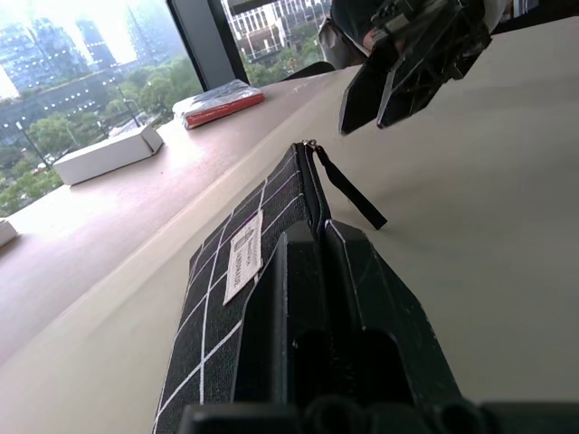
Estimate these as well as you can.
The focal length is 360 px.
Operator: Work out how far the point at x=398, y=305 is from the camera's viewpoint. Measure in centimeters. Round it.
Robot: roughly 6cm
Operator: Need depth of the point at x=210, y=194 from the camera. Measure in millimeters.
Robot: roughly 389mm
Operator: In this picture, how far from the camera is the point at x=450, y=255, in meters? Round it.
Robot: roughly 0.18m
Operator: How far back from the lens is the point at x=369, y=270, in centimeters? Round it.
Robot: roughly 7cm
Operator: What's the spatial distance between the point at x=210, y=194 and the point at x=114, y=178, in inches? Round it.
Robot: roughly 10in
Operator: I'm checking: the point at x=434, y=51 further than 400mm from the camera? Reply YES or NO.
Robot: NO
